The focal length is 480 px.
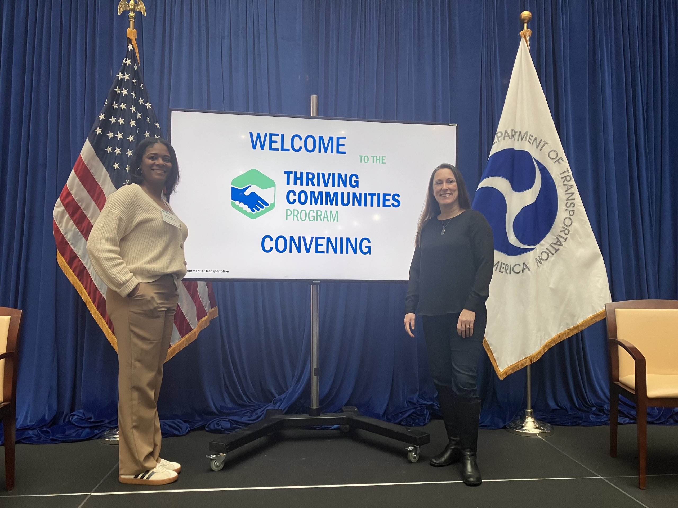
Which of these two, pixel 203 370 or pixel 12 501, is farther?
pixel 203 370

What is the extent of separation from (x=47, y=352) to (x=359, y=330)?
6.78 feet

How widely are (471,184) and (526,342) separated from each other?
4.02ft

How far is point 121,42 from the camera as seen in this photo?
3.33 m

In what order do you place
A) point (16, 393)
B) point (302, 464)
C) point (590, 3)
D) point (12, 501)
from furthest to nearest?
point (590, 3) > point (16, 393) > point (302, 464) > point (12, 501)

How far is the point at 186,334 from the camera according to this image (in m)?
2.94

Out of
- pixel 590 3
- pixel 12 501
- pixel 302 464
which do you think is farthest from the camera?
pixel 590 3

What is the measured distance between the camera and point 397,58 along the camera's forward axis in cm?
358

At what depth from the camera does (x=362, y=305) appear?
3.41 m

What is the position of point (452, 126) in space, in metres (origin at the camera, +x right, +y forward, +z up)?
(0.69, 2.91, 0.78)

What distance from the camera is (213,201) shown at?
8.85 feet

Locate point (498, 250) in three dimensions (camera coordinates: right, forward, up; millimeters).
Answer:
(1023, 3045, 21)

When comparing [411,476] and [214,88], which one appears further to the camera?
[214,88]

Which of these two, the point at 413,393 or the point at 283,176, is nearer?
the point at 283,176

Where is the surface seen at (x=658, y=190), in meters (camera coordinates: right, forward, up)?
(2.43, 3.62, 0.48)

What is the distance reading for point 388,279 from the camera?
2820 mm

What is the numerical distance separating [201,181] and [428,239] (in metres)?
1.31

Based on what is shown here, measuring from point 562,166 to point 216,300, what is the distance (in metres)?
2.48

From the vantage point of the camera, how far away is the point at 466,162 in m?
3.56

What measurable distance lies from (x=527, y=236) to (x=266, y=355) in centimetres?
194

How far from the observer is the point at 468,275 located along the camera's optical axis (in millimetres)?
2270

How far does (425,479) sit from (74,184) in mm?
2485

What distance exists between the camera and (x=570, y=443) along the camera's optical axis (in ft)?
9.21
